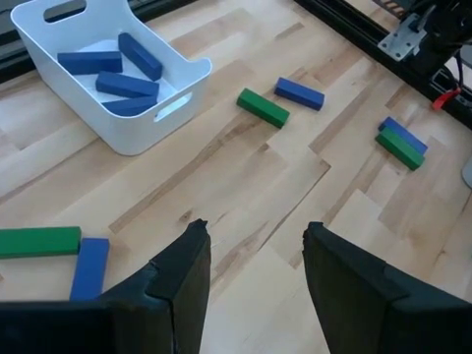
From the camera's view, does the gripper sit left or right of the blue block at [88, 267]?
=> right
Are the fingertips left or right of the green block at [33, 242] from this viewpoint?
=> right
